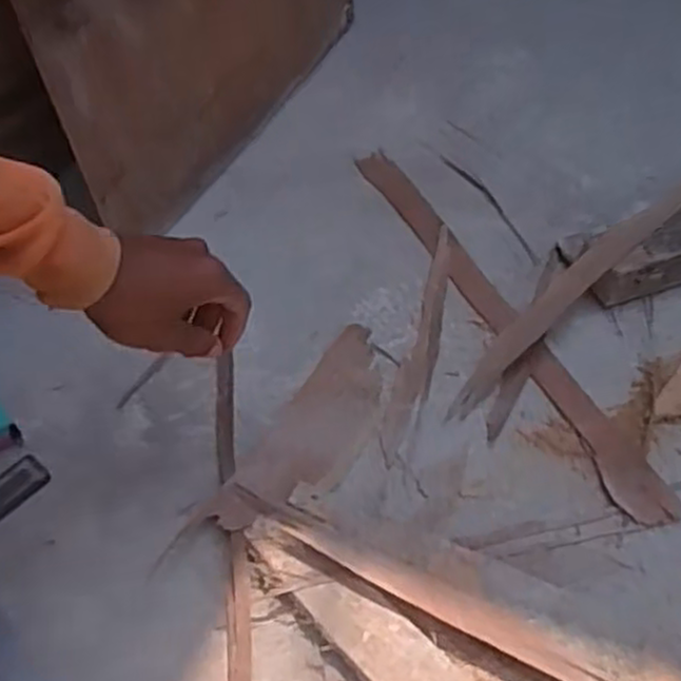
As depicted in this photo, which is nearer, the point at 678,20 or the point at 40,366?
the point at 40,366

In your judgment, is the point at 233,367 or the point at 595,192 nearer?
the point at 233,367

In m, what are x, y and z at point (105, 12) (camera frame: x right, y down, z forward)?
(-0.209, -0.293, 0.681)

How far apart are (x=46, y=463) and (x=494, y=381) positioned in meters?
0.399

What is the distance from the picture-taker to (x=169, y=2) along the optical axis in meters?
0.752

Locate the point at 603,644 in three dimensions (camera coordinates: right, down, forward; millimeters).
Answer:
(190, 218, 576)

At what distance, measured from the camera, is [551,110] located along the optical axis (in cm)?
103.6

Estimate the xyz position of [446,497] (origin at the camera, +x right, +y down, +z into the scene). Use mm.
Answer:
(89, 130, 662)

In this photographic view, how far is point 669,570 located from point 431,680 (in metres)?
0.218

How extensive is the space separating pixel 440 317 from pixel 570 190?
0.846 feet

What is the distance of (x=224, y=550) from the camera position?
0.612 meters

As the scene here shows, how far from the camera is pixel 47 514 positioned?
25.13 inches

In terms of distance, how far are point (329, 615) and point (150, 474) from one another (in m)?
0.189

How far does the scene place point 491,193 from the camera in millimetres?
901

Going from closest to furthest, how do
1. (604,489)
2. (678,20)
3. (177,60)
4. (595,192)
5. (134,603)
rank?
1. (134,603)
2. (604,489)
3. (177,60)
4. (595,192)
5. (678,20)

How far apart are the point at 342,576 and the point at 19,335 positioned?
380 mm

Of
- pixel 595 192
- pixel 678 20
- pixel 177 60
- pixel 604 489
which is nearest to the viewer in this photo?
pixel 604 489

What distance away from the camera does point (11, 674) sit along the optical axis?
559 mm

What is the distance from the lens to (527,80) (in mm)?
1087

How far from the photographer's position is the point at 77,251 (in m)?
0.423

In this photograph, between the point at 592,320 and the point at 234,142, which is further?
the point at 234,142

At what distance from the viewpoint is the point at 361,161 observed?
3.099 ft

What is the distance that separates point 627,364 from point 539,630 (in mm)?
290
